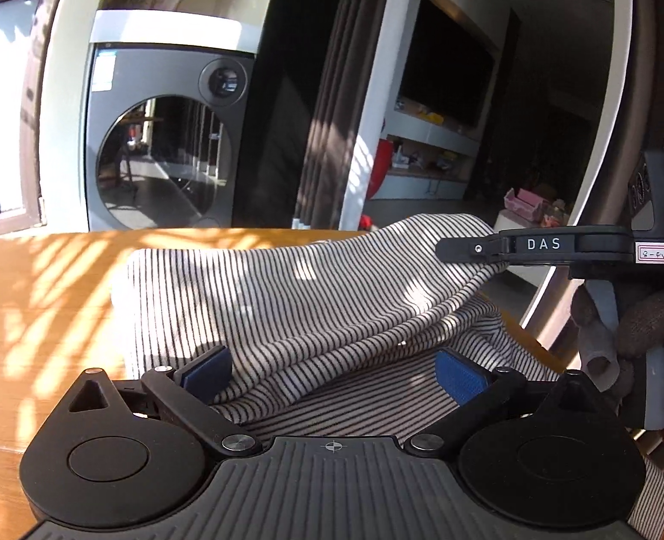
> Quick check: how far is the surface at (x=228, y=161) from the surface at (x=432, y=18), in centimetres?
212.3
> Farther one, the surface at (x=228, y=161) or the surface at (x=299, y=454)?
surface at (x=228, y=161)
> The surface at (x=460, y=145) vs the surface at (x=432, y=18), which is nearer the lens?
surface at (x=432, y=18)
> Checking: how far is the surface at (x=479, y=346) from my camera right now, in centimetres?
19.8
